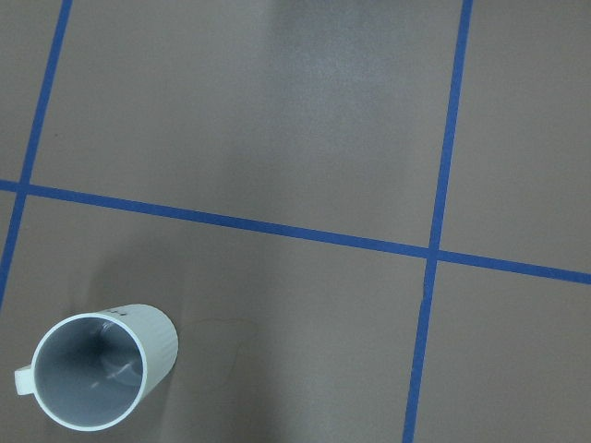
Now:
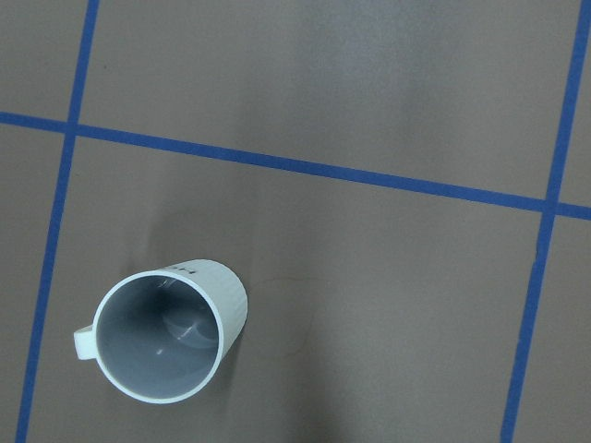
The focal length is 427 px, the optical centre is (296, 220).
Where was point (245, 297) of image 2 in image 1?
[175, 337]
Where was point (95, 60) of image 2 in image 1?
[48, 129]
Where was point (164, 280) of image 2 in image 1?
[101, 323]
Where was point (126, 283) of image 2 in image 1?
[64, 325]
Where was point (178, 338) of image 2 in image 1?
[113, 375]
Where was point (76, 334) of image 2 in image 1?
[16, 372]
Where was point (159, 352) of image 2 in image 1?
[92, 387]
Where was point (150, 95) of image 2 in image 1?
[96, 160]
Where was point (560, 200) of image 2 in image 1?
[440, 248]
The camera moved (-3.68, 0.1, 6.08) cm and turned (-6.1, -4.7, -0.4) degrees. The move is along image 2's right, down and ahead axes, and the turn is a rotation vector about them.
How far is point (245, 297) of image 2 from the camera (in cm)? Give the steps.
In image 1: (175, 337)
Lens distortion: small
Without the rotation = (175, 337) rotated by (6.1, 4.7, 0.4) degrees = (214, 287)
Disparity in x = 214 − 245 = -31 px
Pixels from centre = 214 − 296 = -82 px
Depth = (focal length × move right − pixels from centre × move ahead) / disparity = (427 × (-3.68) − (-82) × 6.08) / (-31) = (-1571.36 − (-498.56)) / (-31) = -1072.8 / (-31) = 34.6 cm
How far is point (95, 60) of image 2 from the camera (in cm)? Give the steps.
In image 1: (48, 129)
Lens distortion: small
Without the rotation = (48, 129) rotated by (6.1, 4.7, 0.4) degrees = (87, 84)
Disparity in y = 84 − 60 = 24 px
Pixels from centre = 84 − 220 = -136 px
Depth = (focal length × move down − pixels from centre × move ahead) / disparity = (427 × 0.1 − (-136) × 6.08) / 24 = (42.7 − (-826.88)) / 24 = 869.58 / 24 = 36.2 cm
